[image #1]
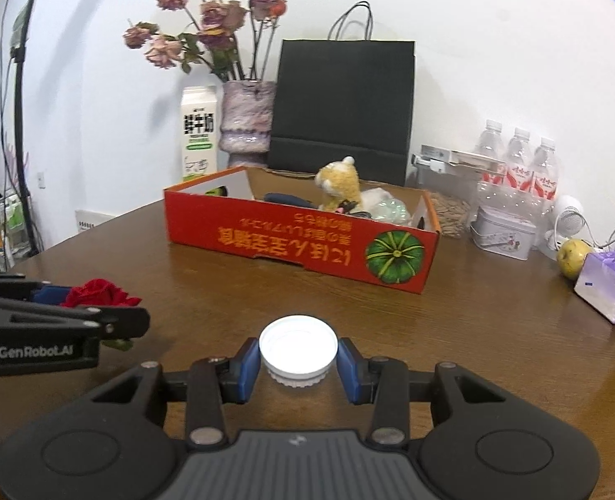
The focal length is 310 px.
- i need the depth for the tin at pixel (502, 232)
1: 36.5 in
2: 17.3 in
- 2
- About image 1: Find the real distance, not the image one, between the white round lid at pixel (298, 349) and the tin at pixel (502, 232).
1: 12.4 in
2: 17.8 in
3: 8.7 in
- 2
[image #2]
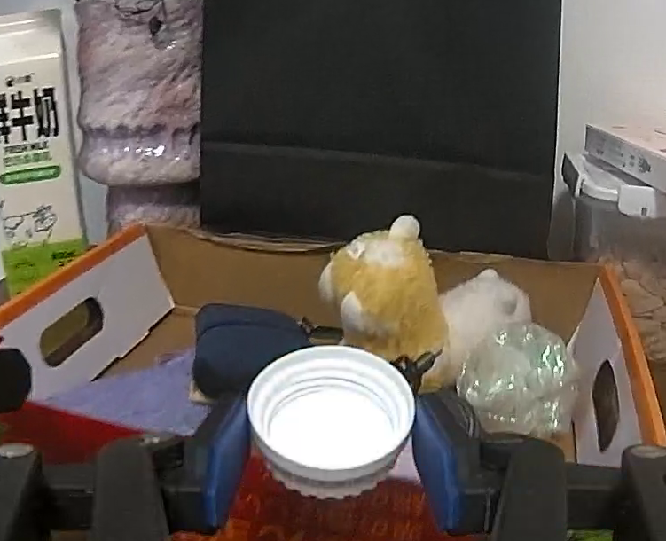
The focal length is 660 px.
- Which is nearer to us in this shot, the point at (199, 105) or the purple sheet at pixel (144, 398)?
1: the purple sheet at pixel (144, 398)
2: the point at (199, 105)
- 1
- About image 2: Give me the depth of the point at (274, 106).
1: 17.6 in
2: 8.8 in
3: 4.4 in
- 1
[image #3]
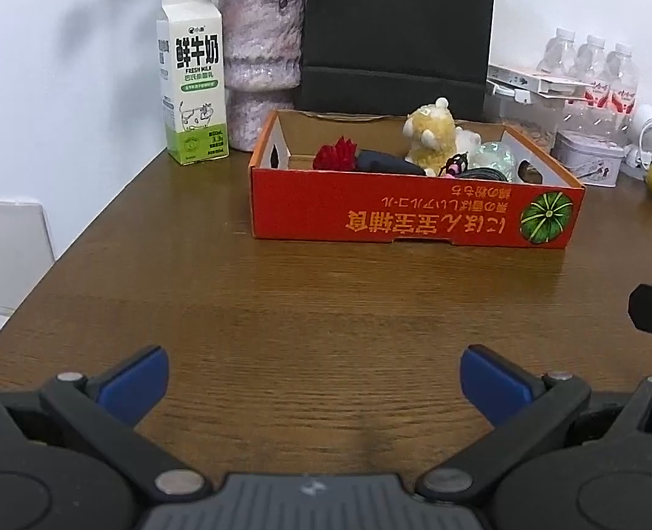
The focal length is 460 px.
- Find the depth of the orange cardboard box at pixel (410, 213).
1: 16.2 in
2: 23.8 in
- 1
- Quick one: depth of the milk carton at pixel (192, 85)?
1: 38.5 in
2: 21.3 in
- 2
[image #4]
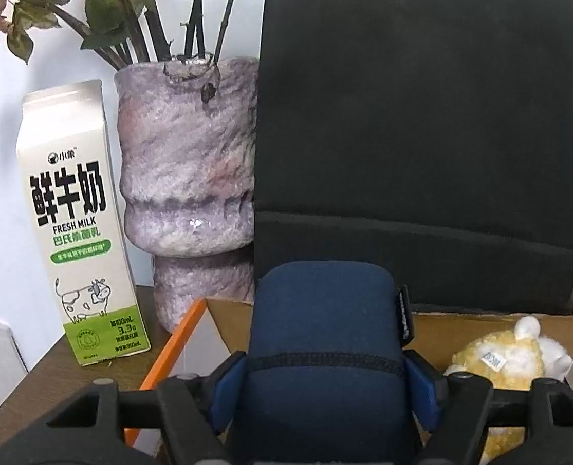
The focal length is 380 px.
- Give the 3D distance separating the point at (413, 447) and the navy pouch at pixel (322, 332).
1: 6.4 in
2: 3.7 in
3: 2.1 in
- 3
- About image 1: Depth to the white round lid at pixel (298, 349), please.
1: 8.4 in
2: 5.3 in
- 2
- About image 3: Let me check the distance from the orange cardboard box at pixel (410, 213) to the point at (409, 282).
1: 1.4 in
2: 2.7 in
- 2
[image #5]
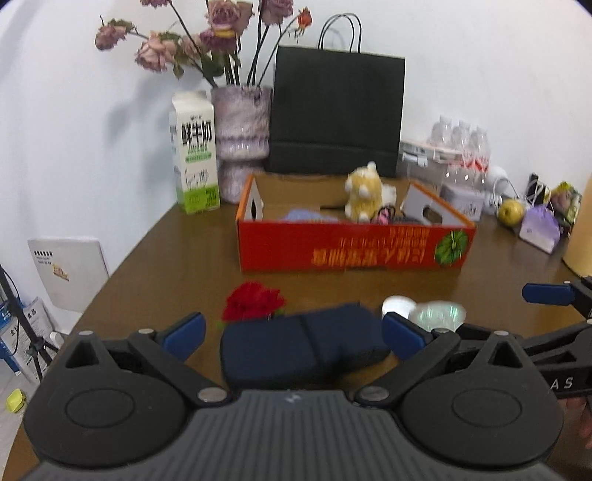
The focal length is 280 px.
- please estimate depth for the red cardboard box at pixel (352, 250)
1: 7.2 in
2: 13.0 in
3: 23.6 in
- 2
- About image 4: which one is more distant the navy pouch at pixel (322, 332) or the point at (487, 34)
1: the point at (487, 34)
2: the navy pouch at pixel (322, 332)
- 1
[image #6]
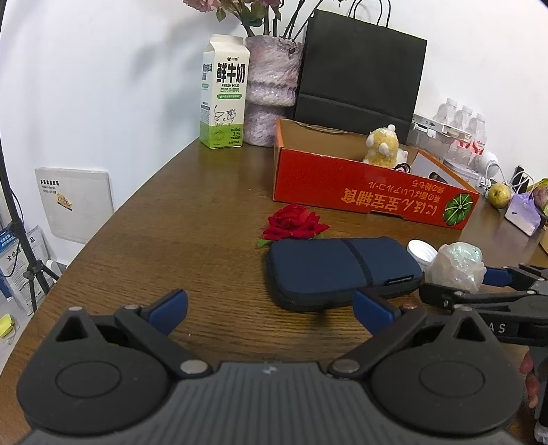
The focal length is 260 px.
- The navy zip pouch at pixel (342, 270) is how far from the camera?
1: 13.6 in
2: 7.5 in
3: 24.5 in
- 2
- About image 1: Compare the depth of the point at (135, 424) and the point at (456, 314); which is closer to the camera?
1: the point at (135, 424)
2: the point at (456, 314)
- 1
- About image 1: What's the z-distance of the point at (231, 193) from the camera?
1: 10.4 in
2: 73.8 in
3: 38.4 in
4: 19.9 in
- 4
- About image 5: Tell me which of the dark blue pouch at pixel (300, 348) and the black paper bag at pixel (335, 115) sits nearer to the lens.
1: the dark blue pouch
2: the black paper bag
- 1
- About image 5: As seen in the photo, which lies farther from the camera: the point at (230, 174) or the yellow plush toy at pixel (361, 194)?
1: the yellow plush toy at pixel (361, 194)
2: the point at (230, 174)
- 2
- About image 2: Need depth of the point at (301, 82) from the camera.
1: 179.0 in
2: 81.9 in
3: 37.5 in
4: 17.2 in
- 4
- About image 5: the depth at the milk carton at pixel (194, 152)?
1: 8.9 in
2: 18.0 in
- 2
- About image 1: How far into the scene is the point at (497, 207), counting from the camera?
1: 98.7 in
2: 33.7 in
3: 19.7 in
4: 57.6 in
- 3
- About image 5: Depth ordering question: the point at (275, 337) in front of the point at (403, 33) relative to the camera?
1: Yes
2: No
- 1
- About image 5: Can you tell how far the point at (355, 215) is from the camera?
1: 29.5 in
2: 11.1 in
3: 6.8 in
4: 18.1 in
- 4
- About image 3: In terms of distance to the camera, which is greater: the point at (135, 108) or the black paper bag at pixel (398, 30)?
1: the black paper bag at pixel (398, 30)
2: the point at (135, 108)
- 2
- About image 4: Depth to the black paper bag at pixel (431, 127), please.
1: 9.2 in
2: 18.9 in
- 1
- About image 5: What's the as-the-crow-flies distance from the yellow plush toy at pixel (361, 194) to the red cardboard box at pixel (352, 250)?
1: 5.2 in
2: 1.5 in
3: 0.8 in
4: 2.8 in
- 1
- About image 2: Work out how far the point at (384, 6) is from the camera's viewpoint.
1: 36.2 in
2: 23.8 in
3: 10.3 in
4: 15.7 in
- 4
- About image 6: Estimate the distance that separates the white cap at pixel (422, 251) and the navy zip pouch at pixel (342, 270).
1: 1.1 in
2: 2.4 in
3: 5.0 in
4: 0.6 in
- 3
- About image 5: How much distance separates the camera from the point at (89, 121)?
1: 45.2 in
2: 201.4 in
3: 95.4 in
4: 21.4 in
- 4
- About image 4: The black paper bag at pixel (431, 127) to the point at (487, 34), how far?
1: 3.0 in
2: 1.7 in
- 1
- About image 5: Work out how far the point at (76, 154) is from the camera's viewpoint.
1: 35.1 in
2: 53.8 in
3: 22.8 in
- 3
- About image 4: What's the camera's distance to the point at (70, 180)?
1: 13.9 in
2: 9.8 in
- 2
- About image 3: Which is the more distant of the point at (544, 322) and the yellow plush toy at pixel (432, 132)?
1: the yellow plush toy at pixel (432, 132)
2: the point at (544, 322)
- 1
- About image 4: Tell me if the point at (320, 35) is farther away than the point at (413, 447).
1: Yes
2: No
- 1
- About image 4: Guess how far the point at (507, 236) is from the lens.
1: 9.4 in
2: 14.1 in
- 1
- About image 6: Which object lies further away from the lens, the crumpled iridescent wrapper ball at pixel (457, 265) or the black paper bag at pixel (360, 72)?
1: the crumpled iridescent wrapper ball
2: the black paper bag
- 2
